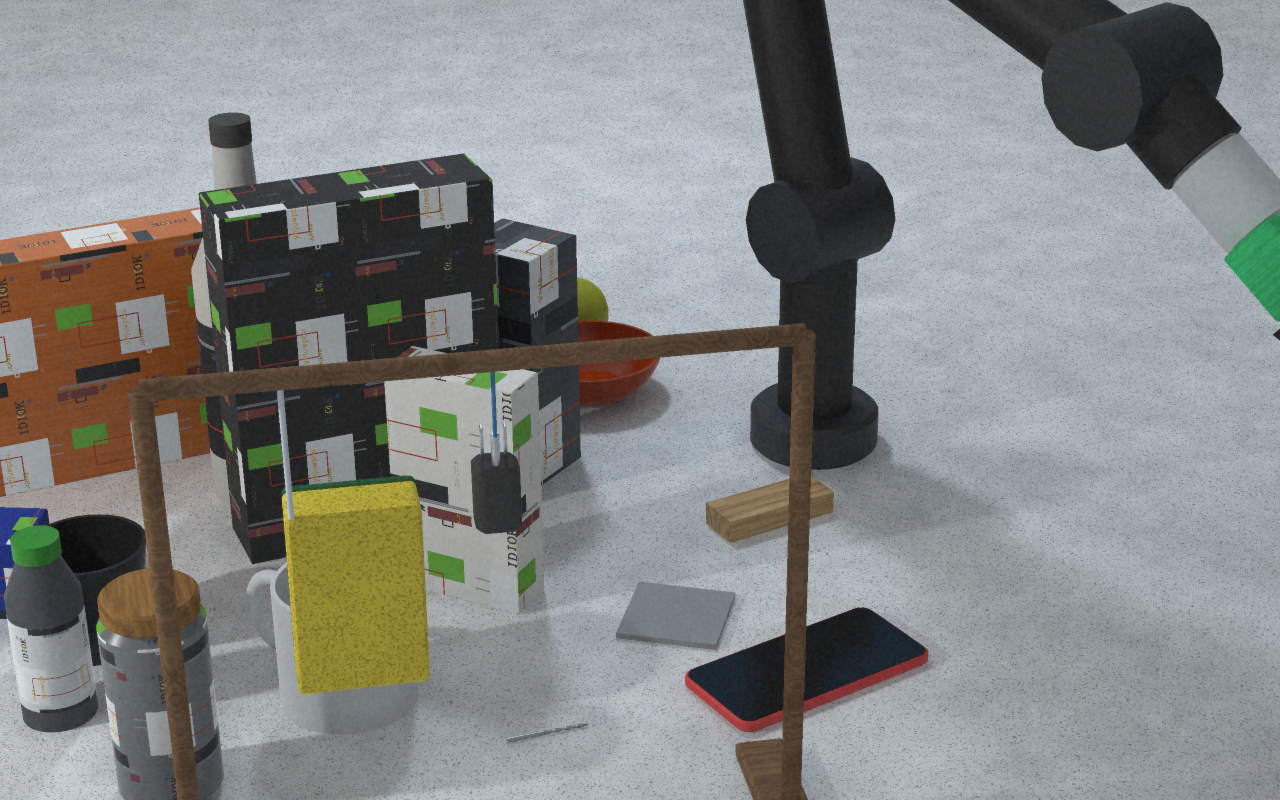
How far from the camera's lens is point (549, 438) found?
1689 mm

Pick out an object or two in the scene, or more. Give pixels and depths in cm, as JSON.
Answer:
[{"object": "tile", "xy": [676, 615], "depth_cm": 151.5}]

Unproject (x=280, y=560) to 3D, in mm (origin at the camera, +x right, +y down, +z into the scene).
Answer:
(-264, 118, 1596)

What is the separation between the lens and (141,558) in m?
1.457

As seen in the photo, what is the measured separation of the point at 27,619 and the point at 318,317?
0.302m

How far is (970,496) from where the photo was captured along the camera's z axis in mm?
1677

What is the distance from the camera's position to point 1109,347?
6.305 ft

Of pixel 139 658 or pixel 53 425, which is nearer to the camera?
pixel 139 658

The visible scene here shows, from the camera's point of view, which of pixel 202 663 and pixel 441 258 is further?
pixel 441 258

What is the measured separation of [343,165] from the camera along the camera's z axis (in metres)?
2.358

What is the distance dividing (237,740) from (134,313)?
0.422 meters

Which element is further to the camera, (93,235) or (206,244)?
(93,235)

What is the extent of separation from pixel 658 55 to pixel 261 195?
1266 mm

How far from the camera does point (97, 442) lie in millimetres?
1703

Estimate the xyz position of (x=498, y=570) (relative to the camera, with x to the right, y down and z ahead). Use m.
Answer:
(-0.099, 0.119, 1.517)

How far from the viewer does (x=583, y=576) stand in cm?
157.2

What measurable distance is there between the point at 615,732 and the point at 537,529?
0.614 ft

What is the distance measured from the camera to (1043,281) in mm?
2057
